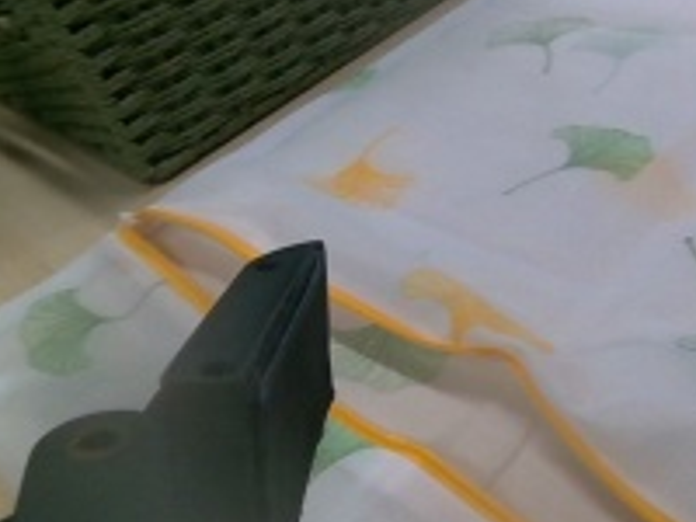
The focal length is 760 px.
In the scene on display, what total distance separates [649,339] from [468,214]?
3.77 inches

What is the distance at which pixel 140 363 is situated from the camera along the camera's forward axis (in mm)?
287

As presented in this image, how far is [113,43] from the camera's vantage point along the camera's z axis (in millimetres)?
357

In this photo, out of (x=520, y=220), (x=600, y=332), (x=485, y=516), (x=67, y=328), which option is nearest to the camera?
(x=485, y=516)

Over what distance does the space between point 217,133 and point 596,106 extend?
0.627ft

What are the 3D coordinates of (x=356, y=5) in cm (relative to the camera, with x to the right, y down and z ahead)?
(0.6, -14.3, 42.2)

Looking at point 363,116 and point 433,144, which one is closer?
point 433,144

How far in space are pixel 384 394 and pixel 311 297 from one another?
0.487ft

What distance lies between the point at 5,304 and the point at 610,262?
25.7 cm

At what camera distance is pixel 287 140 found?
378 millimetres

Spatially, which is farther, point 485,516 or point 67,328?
point 67,328

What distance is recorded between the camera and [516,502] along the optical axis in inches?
7.47

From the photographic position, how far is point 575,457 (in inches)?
7.63

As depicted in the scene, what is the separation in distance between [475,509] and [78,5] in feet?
0.899

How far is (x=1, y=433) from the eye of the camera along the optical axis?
0.288 meters

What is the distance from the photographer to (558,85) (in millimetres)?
347

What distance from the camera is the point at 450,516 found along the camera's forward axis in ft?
0.628

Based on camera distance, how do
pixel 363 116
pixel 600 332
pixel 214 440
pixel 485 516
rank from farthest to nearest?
1. pixel 363 116
2. pixel 600 332
3. pixel 485 516
4. pixel 214 440

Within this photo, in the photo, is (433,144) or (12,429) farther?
(433,144)

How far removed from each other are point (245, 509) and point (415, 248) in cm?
21.4

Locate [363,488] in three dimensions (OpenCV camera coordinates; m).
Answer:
(0.005, 0.062, 0.207)

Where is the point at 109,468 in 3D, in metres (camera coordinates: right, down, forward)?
(-0.020, 0.018, 0.068)

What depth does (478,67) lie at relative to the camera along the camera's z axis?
0.382m
